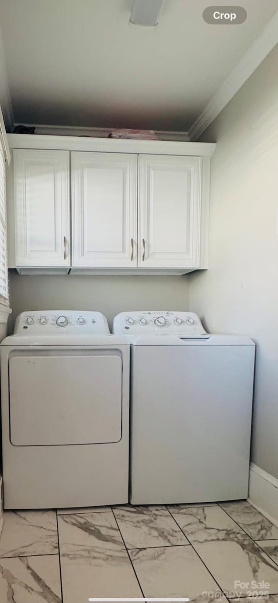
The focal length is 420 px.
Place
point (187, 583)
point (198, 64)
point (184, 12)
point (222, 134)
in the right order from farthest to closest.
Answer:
point (222, 134)
point (198, 64)
point (184, 12)
point (187, 583)

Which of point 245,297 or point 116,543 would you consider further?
point 245,297

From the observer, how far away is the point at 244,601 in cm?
137

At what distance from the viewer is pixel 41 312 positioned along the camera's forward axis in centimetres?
259

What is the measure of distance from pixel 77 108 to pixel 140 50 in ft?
2.32

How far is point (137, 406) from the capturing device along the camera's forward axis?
6.65 ft

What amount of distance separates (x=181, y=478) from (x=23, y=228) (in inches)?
64.9

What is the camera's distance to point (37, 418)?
198 centimetres

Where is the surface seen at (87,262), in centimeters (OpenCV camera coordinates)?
(-32, -24, 261)

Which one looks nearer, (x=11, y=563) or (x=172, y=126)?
(x=11, y=563)

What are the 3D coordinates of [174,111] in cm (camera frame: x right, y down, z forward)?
(22, -120, 268)

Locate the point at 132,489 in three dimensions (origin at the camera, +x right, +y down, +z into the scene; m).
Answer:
(-0.03, 0.90, 2.03)

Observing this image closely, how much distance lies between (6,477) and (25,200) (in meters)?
1.54

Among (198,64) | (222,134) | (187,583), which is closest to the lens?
(187,583)

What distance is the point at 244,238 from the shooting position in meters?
2.21

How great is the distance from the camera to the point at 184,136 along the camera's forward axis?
121 inches

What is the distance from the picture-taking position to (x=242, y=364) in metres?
2.08

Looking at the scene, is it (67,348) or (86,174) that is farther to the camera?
(86,174)

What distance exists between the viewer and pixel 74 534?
1.75m

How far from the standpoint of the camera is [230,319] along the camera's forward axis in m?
2.38

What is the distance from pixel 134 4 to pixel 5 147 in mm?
933

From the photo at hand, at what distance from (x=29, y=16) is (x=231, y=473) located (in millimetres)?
2257

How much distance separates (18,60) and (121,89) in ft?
1.89
